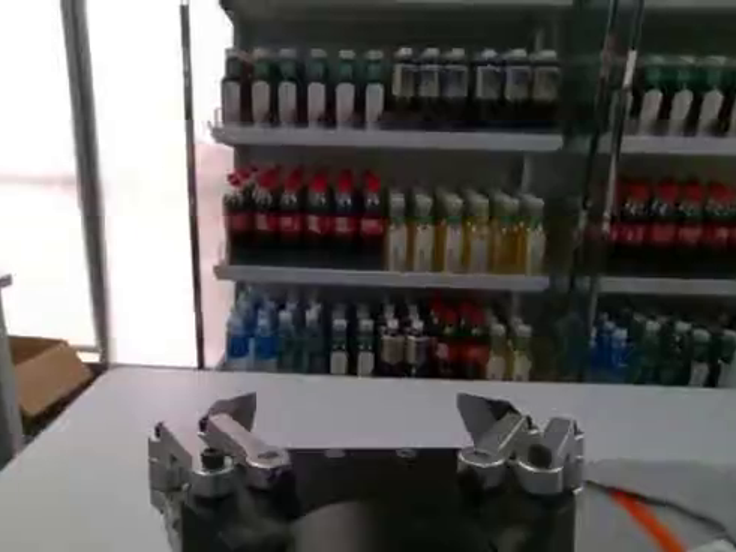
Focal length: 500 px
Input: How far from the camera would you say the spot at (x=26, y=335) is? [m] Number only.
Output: 2.03
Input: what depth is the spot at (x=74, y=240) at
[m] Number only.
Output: 1.94
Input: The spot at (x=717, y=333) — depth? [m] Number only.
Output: 1.41
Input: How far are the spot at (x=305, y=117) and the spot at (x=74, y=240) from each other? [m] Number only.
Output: 1.25
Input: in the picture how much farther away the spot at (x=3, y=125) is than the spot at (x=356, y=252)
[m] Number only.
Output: 0.48
